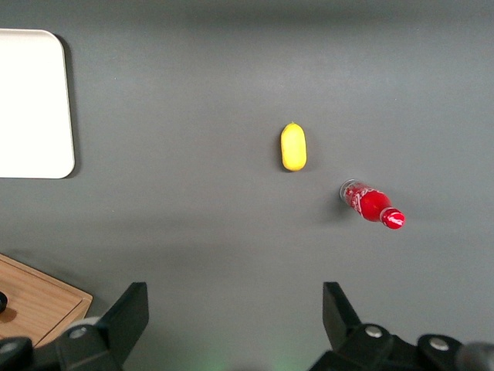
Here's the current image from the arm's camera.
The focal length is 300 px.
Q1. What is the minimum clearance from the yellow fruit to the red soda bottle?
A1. 3.6 in

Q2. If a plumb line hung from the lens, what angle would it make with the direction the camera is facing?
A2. 11°

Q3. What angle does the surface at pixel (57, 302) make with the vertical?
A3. 38°

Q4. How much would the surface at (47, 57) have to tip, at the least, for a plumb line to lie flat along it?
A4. 89°

